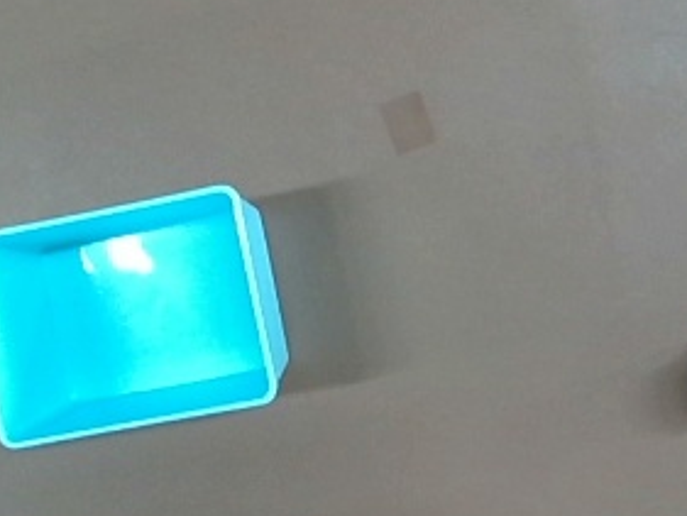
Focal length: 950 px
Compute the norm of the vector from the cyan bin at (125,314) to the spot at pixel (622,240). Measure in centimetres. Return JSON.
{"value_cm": 27.7}
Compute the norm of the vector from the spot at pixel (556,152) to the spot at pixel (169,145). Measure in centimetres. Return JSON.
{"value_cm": 21.2}
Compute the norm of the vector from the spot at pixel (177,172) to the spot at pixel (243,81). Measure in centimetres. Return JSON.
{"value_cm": 6.2}
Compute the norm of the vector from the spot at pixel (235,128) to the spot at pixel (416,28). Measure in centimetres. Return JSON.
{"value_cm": 11.3}
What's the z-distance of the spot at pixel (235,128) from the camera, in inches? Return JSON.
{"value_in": 20.8}
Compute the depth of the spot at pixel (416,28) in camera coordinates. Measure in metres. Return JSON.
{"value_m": 0.512}
